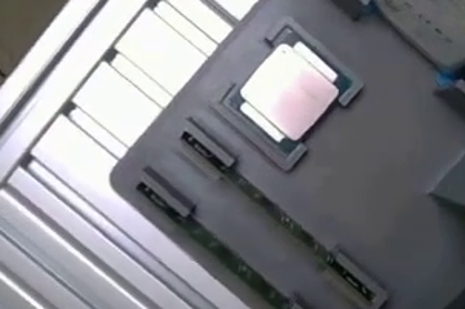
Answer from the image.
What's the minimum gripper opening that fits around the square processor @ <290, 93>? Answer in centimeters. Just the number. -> 4.3
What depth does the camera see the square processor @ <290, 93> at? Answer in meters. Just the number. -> 0.325
